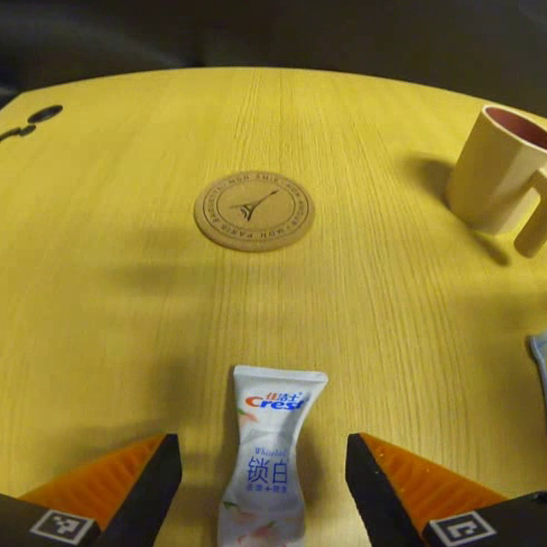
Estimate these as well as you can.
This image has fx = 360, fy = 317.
One statement says the beige cup is right of the image centre; another says it is left. Which should be rejected, the second or the first? The second.
If I push the beige cup from its right side, will it move away from the centre or toward the centre of the photo? Toward the centre.
In pixel coordinates where y counts downward from the top row, which of the white toothpaste tube or the beige cup has the smaller y value? The beige cup.
